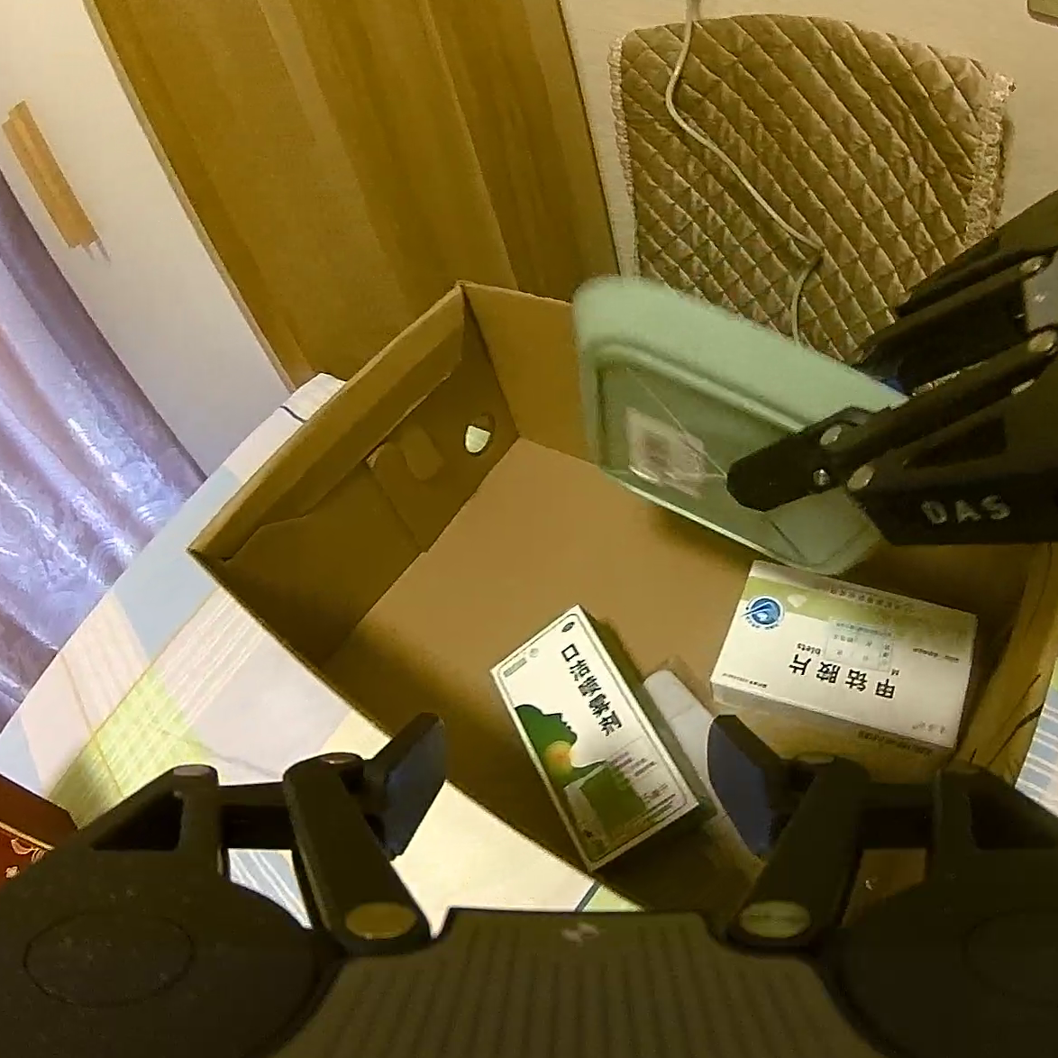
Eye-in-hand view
depth of the white tablet carton @ (x=844, y=666)
Give it in millimeters. Reply in plain English.
Maybe 295 mm.
How wide do my fingers need to spread to hold the green-and-white spray carton @ (x=592, y=736) (millimeters)? Reply in plain English.
55 mm wide.
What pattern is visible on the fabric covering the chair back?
The fabric has a quilted diamond pattern.
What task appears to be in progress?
A gripper appears to be placing items into an open box or removing them from it.
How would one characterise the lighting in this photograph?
Warm, yellowish indoor lighting
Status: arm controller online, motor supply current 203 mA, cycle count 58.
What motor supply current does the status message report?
The reported motor supply current is 203 mA.
